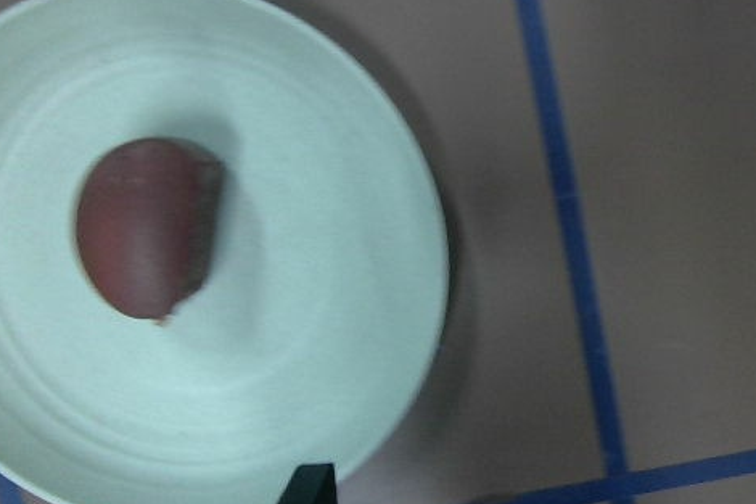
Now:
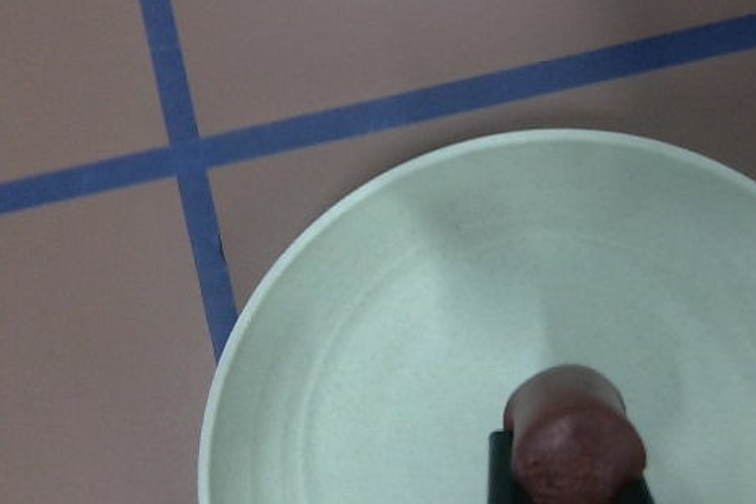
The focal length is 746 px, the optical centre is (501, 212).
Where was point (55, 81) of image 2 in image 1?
out of view
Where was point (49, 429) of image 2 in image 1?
out of view
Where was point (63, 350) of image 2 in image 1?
out of view
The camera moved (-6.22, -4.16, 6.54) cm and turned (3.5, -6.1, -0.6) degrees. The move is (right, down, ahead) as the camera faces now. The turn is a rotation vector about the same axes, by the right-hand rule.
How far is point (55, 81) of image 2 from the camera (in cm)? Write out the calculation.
Same point in image 1: out of view, so can't triangulate
Estimated depth ≈ 23.3 cm
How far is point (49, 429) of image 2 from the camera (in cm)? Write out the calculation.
Same point in image 1: out of view, so can't triangulate
Estimated depth ≈ 23.7 cm
